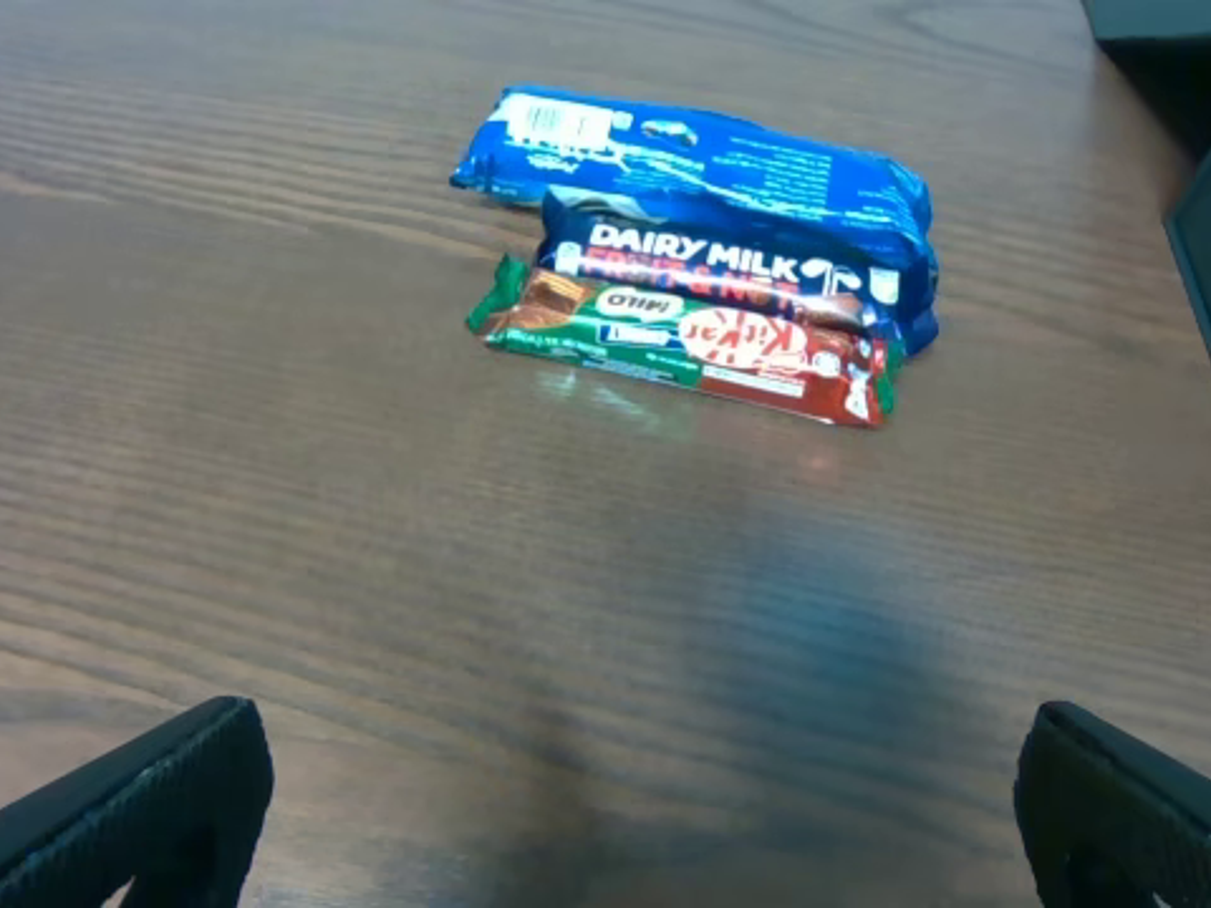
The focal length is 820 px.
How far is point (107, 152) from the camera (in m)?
0.336
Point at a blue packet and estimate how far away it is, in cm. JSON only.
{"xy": [657, 155], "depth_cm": 28.9}
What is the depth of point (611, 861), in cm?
18.8
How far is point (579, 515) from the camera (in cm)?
24.3
